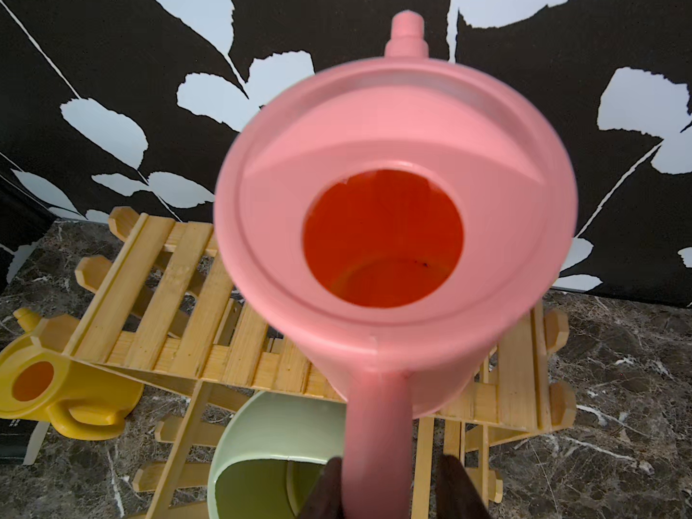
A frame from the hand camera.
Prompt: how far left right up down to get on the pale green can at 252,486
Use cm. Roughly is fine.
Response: left: 10 centimeters / down: 14 centimeters

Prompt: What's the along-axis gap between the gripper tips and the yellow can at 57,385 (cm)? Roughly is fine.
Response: 20 centimeters

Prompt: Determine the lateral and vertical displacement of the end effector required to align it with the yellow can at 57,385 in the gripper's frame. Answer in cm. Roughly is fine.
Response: left: 36 centimeters / down: 16 centimeters

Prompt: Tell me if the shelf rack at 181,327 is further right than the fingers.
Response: no

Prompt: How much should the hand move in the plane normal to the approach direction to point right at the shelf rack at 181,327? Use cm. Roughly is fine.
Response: left: 14 centimeters / down: 3 centimeters

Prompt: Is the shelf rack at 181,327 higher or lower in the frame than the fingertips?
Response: higher

